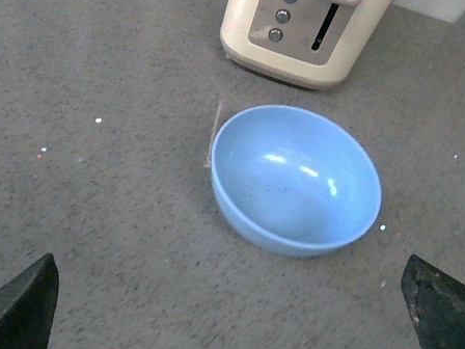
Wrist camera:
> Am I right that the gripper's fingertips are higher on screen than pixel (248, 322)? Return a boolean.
true
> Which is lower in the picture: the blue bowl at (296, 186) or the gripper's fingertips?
the gripper's fingertips
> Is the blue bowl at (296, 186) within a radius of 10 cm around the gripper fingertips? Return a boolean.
false
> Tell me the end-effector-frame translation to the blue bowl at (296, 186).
8.9 cm right; 11.8 cm down; 24.0 cm forward
